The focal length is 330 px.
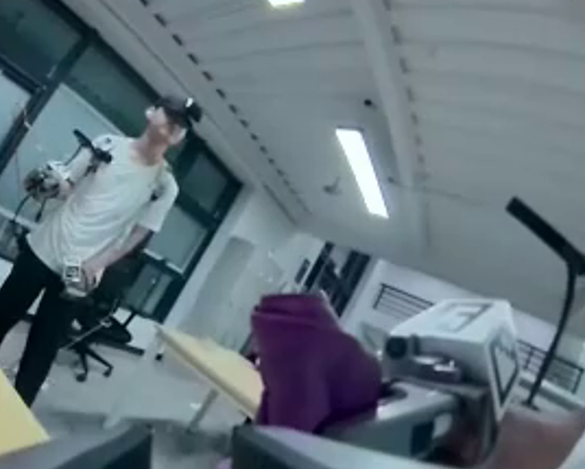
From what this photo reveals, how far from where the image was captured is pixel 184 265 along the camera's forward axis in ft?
12.902

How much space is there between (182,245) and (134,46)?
7.437 ft

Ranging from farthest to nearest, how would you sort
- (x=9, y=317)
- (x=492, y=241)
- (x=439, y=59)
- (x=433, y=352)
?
(x=492, y=241)
(x=439, y=59)
(x=9, y=317)
(x=433, y=352)

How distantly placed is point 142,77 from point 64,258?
8.244 feet

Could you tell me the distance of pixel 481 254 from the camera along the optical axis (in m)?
3.568

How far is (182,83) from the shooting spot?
2822 mm

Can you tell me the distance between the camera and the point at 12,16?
174.7 centimetres

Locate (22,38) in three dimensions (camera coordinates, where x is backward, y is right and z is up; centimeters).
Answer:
(-186.6, -199.1, 168.7)

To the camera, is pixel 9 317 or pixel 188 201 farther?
pixel 188 201

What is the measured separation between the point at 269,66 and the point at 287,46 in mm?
301

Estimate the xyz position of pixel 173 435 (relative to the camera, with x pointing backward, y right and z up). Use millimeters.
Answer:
(-1943, -761, -1419)

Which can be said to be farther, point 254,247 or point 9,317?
point 254,247

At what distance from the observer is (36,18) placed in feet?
6.282

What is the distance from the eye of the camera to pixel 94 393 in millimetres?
1820

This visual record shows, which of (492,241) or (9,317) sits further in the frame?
(492,241)

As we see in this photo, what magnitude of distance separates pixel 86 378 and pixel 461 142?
3.173 metres

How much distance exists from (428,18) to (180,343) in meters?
2.169

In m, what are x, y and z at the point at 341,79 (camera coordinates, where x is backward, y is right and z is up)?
(-2.400, 0.392, 1.117)

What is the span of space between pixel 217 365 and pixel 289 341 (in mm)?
1563

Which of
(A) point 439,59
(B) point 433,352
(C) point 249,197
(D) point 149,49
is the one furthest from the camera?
(C) point 249,197

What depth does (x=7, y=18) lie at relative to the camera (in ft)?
5.653

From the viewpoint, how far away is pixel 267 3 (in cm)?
199.3

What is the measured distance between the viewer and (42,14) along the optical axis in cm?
195.1
